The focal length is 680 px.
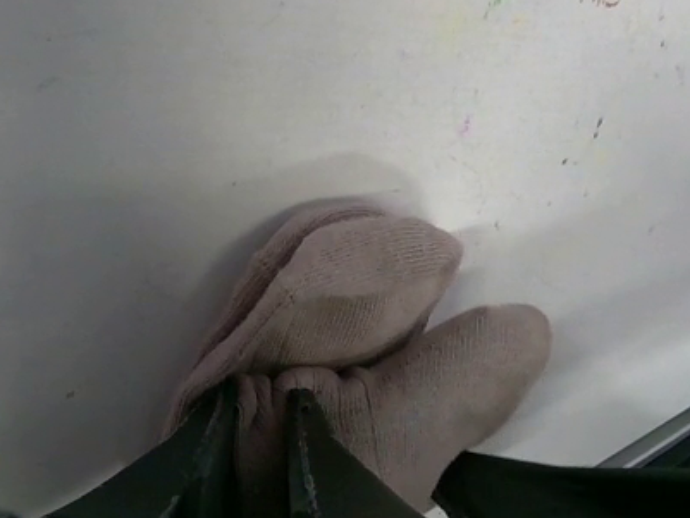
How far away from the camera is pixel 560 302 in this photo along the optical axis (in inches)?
9.74

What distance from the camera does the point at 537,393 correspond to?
26.8cm

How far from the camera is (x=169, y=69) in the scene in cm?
11.7

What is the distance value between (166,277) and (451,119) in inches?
3.19

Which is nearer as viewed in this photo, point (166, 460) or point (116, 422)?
point (166, 460)

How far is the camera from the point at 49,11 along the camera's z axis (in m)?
0.101

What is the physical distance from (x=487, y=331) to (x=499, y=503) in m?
0.043

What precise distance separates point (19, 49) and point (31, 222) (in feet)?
0.091

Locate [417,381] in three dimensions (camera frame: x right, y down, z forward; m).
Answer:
(0.017, 0.029, 0.158)

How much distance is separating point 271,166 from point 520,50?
0.077 m

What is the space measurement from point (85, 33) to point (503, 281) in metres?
0.150

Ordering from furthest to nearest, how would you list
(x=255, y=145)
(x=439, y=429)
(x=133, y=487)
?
(x=439, y=429) → (x=255, y=145) → (x=133, y=487)

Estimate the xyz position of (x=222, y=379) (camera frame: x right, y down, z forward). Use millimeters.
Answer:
(-26, 26, 141)

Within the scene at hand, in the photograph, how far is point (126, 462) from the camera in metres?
0.144

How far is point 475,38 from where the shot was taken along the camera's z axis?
164 millimetres

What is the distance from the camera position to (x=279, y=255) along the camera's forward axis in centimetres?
14.4

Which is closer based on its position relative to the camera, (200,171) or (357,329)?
(200,171)

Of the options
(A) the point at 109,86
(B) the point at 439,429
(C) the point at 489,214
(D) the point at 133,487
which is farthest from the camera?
(C) the point at 489,214

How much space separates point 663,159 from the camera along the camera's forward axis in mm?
253

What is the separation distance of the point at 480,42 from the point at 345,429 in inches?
3.78

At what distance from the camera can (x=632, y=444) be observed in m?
0.379

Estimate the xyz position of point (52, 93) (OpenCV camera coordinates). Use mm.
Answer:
(-46, -26, 106)

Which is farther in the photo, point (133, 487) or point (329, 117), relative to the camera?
point (329, 117)
